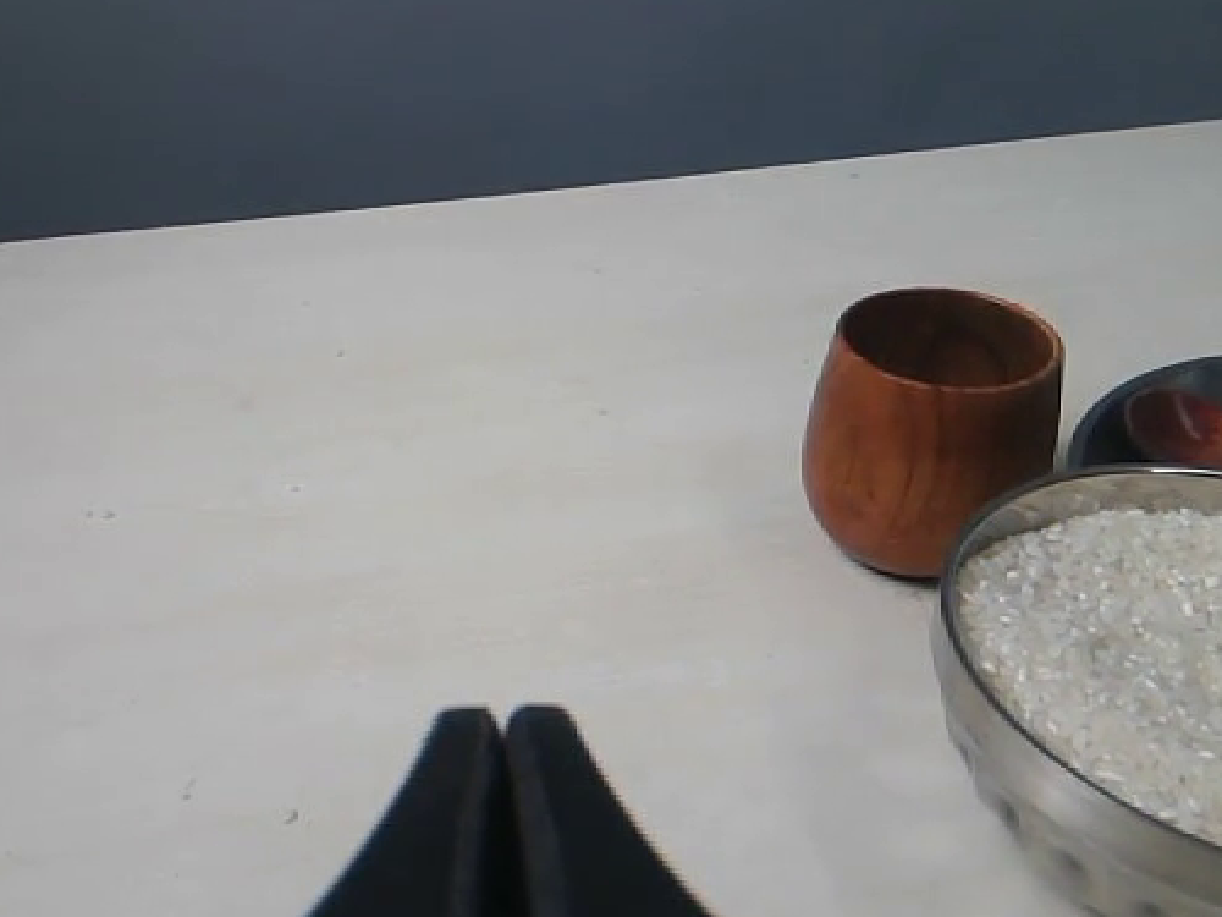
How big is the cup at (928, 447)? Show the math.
Real span ≈ 9.7 cm
Opposite edges: (902, 578), (960, 291)
Span in pixels = √((960 − 902)² + (578 − 291)²) = 293 px
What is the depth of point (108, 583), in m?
0.413
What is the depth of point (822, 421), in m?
0.385
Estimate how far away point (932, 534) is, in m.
0.372
